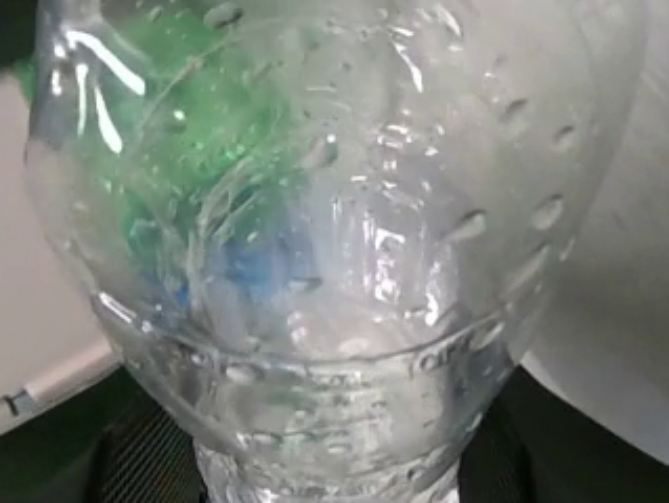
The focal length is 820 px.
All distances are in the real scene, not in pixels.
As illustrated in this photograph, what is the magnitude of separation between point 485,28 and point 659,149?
24mm

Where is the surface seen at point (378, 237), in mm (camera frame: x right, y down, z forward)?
(5, -2, 89)

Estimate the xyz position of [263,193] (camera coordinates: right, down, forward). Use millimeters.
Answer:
(-8, -6, 90)

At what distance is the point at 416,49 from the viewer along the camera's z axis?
9.2 centimetres

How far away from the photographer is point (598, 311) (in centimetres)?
11.4

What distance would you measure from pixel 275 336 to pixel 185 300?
11 mm

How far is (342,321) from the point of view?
8.8 centimetres

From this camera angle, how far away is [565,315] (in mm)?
124

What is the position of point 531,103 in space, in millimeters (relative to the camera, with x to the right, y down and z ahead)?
(23, -17, 93)

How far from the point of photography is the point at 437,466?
10.4 cm

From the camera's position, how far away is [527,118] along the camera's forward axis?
0.093 metres

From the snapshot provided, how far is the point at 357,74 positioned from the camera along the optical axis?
9.1 cm

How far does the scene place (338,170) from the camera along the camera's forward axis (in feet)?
0.292

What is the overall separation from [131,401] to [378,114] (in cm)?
4.6

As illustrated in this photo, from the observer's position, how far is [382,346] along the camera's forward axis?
8.9cm
